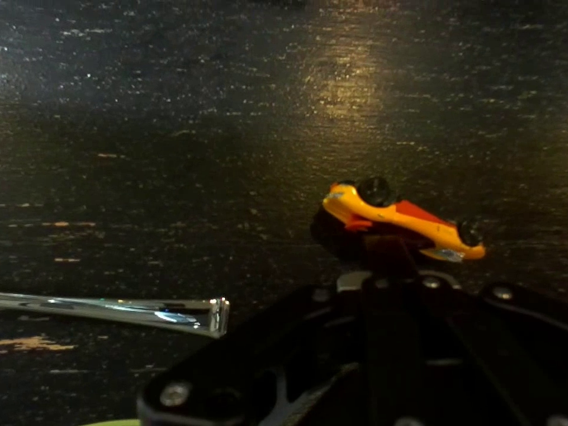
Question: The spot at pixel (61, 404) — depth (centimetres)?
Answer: 18.4 centimetres from the camera.

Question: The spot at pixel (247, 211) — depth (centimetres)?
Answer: 20.2 centimetres from the camera.

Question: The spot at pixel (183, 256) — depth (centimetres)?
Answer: 19.7 centimetres from the camera.

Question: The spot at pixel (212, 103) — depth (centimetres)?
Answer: 21.0 centimetres from the camera.

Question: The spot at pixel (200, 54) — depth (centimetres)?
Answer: 21.3 centimetres from the camera.

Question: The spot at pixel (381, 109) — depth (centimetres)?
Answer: 21.5 centimetres from the camera.

